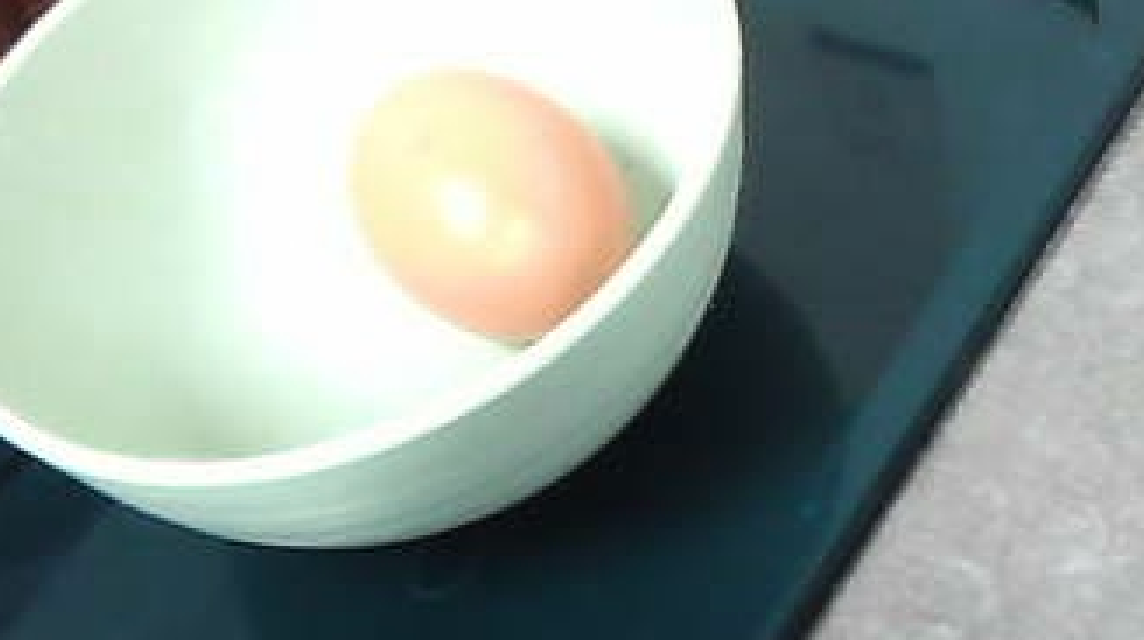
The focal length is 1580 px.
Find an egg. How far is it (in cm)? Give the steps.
Pixel: (491, 197)
Edge pixels: (401, 282), (569, 114)
Apparent span = sqrt((569 - 401)^2 + (282 - 114)^2) = 238 px
Physical span: about 3.9 cm
Distance = focal length * physical span / apparent span = 1580 * 3.9 / 238 = 25.9 cm
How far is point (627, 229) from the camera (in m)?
0.26
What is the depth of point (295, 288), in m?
0.29
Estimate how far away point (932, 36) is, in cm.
31.3
